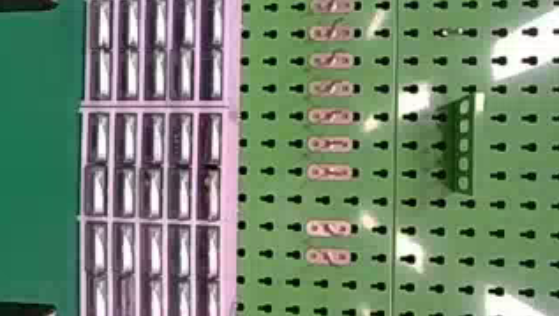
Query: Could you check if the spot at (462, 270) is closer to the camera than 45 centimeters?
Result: nope
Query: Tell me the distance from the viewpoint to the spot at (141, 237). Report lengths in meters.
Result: The spot at (141, 237) sits about 0.54 meters away.
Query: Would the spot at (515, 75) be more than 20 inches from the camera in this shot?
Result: yep
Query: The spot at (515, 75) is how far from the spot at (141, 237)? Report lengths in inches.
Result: Estimated: 27 inches.
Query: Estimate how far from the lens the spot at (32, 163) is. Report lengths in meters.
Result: The spot at (32, 163) sits about 0.44 meters away.
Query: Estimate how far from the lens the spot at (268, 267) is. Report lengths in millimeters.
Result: Approximately 688 millimeters.
